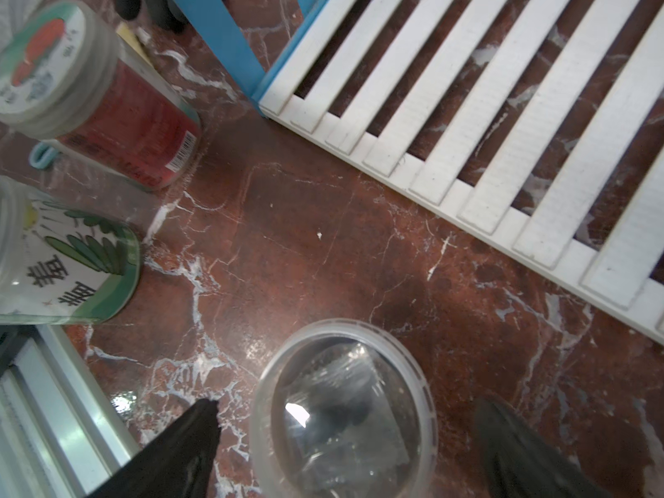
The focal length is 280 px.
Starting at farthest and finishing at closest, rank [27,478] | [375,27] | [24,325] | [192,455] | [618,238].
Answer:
[24,325] → [27,478] → [375,27] → [618,238] → [192,455]

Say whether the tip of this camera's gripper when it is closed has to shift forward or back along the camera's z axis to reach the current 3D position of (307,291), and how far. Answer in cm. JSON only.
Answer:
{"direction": "forward", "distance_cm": 8.8}

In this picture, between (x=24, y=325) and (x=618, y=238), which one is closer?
(x=618, y=238)

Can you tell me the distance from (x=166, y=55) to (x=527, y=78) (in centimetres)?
31.5

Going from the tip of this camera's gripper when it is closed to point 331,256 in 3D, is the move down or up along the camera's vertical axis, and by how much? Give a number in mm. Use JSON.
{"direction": "up", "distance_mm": 47}

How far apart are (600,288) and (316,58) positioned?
21.3 cm

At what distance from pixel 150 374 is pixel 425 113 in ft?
0.810

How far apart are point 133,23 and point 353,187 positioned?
319 mm

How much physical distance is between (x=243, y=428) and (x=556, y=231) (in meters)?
0.202

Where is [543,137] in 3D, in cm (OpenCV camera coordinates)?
(11.1, -5.4, 14.2)

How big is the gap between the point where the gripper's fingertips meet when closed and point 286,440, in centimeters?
2.8

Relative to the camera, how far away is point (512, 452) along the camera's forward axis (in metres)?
0.074

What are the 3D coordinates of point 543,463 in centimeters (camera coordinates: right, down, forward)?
(5.0, 4.7, 6.3)

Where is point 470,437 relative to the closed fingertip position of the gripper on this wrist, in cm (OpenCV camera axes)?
(6.5, 3.8, 4.3)

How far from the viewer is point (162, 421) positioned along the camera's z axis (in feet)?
0.634

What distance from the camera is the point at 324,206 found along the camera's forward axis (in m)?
0.193

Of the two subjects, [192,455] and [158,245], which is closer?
[192,455]

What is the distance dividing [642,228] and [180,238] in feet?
0.918

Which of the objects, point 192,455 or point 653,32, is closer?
point 192,455

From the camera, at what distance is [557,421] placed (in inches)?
5.05

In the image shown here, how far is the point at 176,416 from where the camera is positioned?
19.1 centimetres

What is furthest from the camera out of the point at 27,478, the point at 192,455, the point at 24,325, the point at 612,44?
the point at 24,325

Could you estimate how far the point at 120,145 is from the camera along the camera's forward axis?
198mm

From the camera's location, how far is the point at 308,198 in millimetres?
199

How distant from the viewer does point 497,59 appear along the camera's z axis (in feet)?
0.521

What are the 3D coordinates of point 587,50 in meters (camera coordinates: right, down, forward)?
(0.138, -0.100, 0.144)

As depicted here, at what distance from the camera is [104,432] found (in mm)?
205
